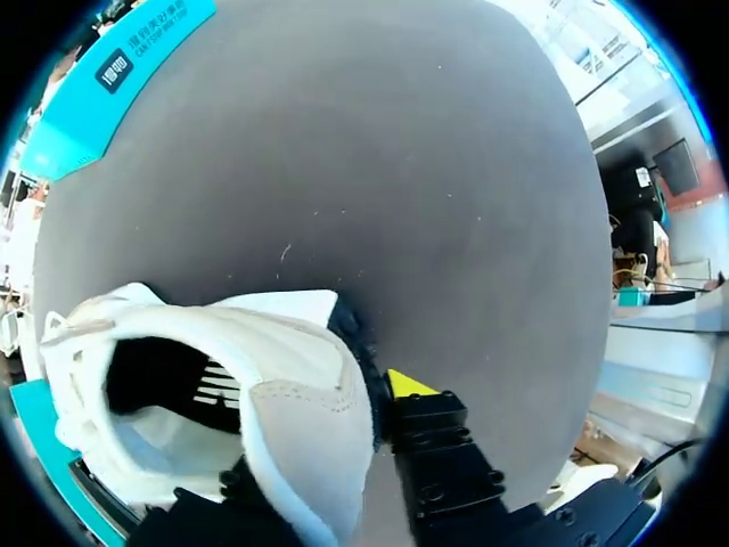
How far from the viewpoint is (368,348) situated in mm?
146

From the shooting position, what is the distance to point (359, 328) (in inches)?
5.73

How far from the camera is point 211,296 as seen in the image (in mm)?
139

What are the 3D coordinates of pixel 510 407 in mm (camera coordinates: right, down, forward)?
(123, 107, 151)

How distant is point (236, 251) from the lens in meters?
0.142

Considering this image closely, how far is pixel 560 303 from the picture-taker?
0.160m

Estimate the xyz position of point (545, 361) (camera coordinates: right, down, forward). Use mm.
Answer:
(159, 72, 156)

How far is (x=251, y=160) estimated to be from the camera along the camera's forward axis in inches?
5.77

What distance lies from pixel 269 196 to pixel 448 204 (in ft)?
0.401

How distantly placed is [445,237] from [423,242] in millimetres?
17

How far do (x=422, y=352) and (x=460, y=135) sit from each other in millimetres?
172

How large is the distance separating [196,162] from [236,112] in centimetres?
5.5

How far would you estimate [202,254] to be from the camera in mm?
140

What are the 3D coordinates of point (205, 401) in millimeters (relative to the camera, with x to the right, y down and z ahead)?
(-83, 65, 95)

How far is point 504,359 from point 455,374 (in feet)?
0.143

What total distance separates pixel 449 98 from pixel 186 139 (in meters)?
0.239

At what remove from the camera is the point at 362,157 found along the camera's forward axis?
0.153 m

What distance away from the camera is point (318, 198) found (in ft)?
0.487
